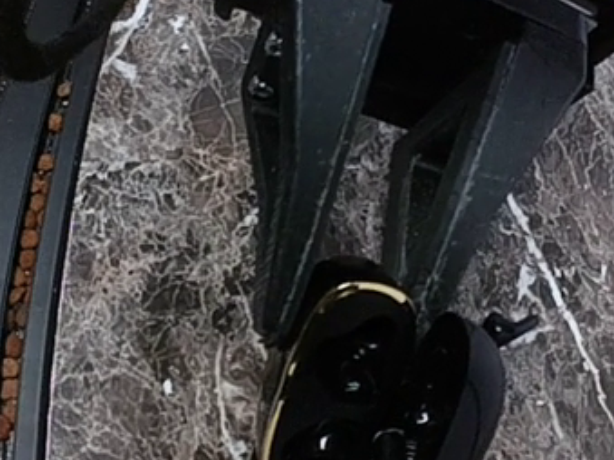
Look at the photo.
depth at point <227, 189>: 0.26 m
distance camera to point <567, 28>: 0.12 m
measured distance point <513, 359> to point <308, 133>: 0.18 m
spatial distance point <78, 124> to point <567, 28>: 0.20 m
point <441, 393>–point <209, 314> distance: 0.13 m
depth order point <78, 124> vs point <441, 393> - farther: point <78, 124>
